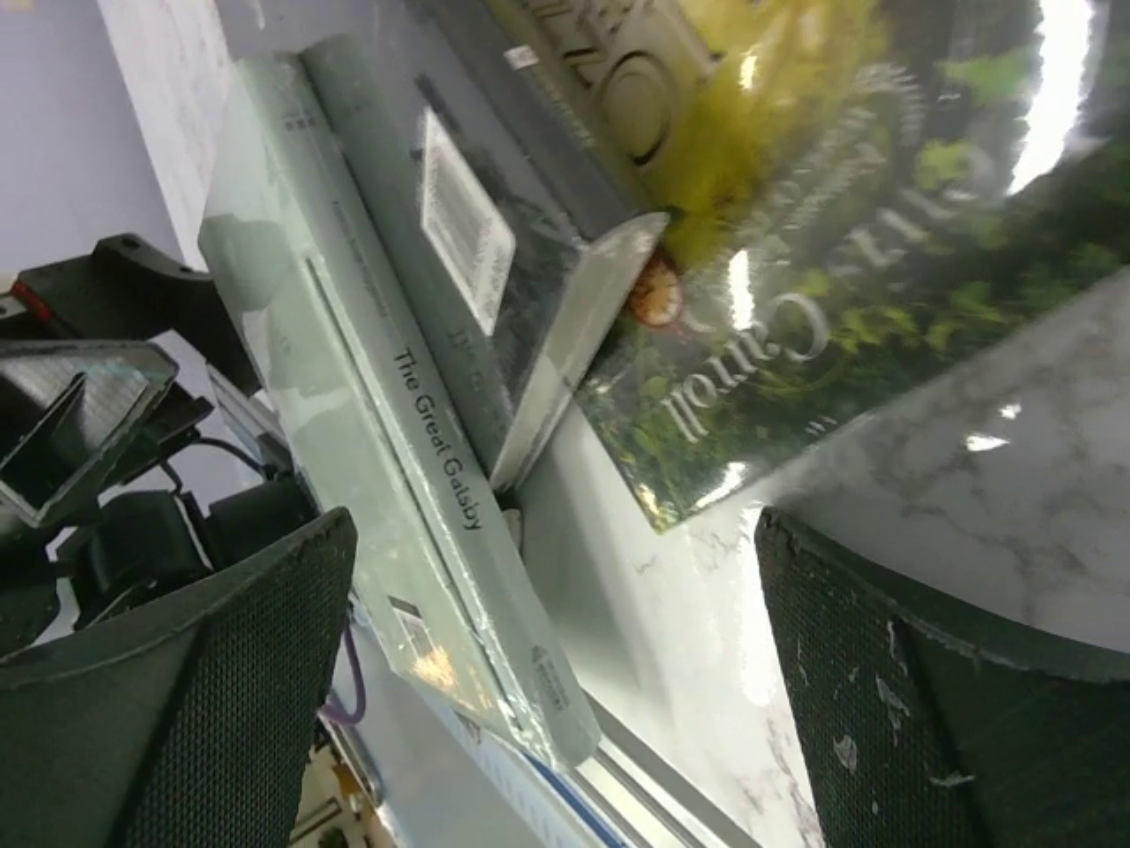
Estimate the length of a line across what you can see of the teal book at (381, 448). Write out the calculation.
Physical size ≈ 20.6 cm
Opposite edges: (228, 106), (513, 743)
Size in the image = √((513 - 228)² + (743 - 106)²) = 698 px
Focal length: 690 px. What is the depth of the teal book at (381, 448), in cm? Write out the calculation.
Distance = focal length × physical size / size in the image = 690 × 20.6 / 698 = 20.4 cm
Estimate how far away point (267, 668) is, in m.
0.103
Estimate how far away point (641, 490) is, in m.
0.176
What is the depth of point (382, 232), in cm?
18.0
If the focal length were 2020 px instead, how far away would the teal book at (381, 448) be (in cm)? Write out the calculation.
Distance = focal length × physical size / size in the image = 2020 × 20.6 / 698 = 59.6 cm
